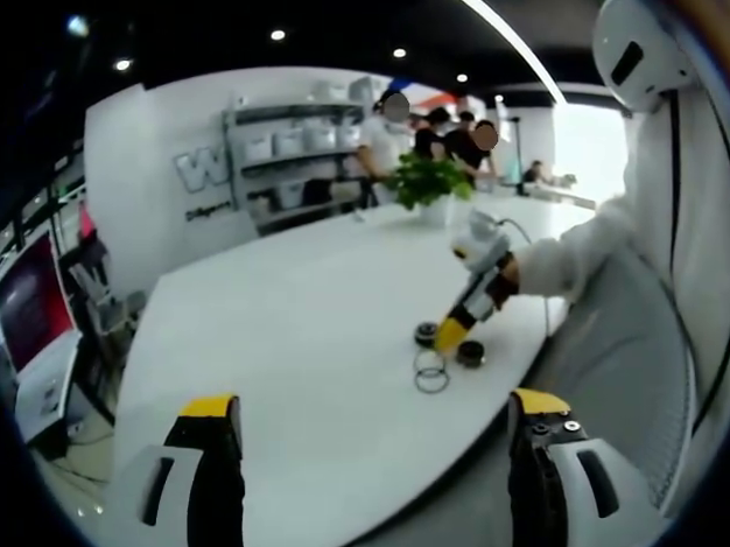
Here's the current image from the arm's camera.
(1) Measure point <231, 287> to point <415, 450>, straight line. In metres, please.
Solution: 0.647 m
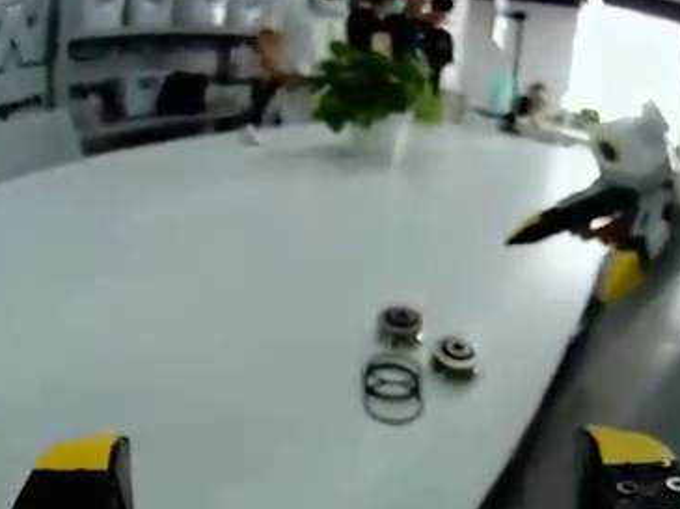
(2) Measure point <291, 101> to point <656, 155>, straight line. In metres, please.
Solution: 1.433 m
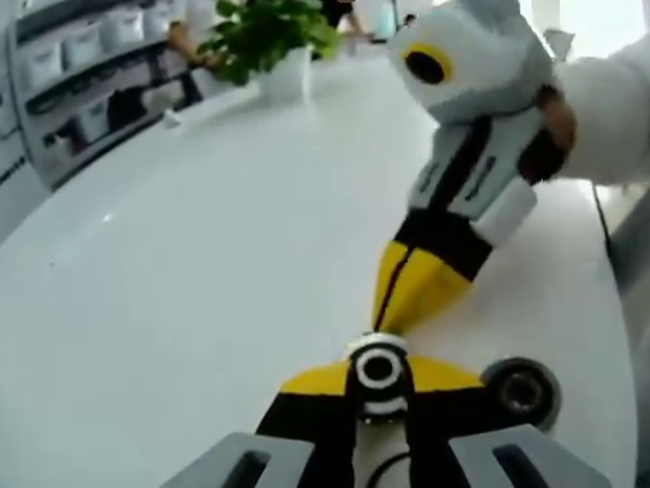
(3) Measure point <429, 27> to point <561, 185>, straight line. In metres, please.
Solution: 0.230 m
